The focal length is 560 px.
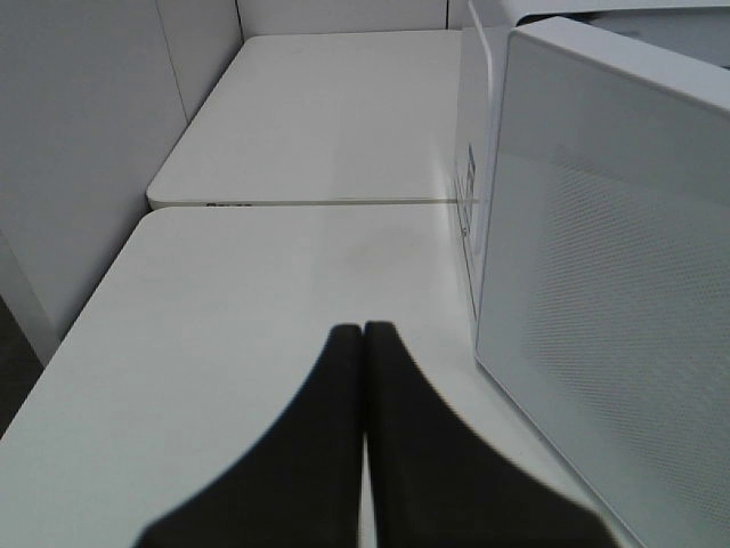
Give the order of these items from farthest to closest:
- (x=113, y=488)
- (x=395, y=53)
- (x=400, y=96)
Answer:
(x=395, y=53)
(x=400, y=96)
(x=113, y=488)

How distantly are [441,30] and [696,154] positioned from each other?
99.5cm

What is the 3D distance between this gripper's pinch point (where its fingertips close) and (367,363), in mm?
23

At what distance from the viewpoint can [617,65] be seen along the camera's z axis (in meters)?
0.228

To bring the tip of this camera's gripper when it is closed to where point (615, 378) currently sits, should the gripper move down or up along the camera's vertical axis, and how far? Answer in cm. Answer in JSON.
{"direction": "down", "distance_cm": 3.4}

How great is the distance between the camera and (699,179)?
0.699ft

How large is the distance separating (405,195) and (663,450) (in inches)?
15.84

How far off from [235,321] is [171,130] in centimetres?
37.7

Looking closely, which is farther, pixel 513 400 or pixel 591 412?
pixel 513 400

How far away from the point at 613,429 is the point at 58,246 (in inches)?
17.83

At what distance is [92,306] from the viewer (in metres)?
0.508

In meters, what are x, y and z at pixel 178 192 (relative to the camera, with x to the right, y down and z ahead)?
(-0.217, -0.067, 0.665)

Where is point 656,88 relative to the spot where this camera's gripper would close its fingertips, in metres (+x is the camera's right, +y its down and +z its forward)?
(0.111, -0.092, 0.094)

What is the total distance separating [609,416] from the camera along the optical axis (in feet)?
0.994

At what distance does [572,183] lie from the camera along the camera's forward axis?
0.275 meters

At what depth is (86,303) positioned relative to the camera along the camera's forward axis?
0.532m

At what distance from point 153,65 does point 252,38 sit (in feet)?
1.645

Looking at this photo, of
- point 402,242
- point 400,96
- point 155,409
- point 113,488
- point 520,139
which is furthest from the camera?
point 400,96

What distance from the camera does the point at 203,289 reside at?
51.7cm

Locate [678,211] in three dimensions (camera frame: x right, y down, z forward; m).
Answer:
(0.126, -0.015, 0.227)

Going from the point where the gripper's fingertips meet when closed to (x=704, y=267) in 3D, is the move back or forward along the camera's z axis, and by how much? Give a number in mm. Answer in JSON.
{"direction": "forward", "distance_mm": 104}

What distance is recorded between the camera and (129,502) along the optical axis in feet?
1.152

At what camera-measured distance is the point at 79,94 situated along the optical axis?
537 mm

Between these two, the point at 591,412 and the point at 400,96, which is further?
the point at 400,96

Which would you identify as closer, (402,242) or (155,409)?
(155,409)

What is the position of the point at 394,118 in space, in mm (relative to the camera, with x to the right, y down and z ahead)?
(44, -186, 801)

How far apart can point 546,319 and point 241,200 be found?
1.348ft
